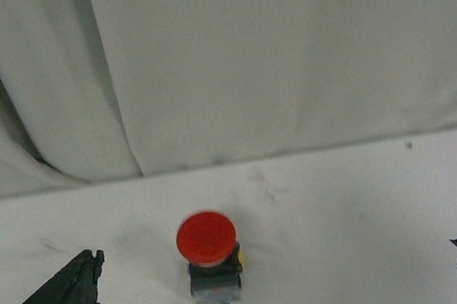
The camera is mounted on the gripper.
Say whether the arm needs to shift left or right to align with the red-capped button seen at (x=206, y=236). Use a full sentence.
To bring the tool in line with the red-capped button seen at (x=206, y=236), nudge it left.
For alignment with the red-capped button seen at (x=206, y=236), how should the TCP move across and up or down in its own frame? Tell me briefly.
It's 2.0 centimeters left and 11.6 centimeters down.
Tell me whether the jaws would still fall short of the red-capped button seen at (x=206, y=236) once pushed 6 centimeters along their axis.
Yes
